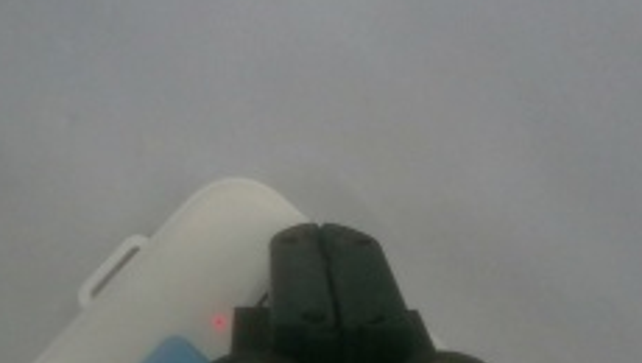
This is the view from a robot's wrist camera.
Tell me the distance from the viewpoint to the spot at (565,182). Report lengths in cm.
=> approx. 14.8cm
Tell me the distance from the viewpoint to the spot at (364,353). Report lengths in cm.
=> approx. 7.6cm
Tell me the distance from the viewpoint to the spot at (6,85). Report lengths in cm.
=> approx. 14.4cm
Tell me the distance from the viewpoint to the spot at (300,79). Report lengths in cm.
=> approx. 14.8cm
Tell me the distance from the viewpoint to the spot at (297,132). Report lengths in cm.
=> approx. 14.6cm
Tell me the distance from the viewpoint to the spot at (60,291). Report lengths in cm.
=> approx. 13.6cm
